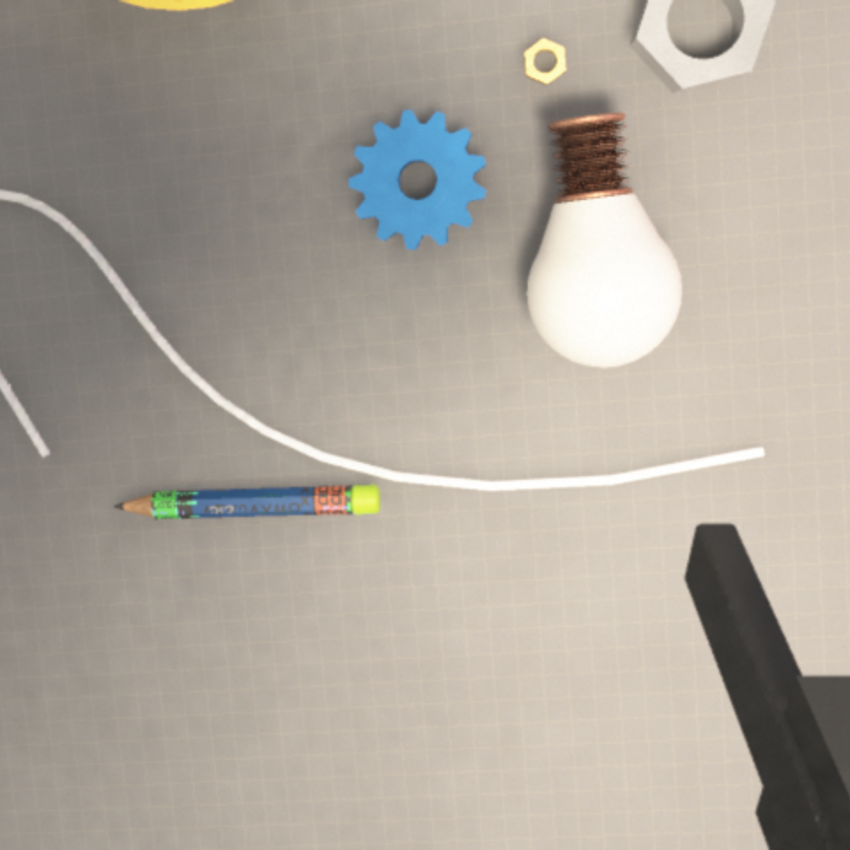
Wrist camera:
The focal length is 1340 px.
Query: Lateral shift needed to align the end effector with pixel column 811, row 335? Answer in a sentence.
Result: That's 6.8in to the right.
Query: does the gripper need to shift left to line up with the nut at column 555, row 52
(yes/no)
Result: no
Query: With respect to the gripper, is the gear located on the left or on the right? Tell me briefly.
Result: Right, no doubt.
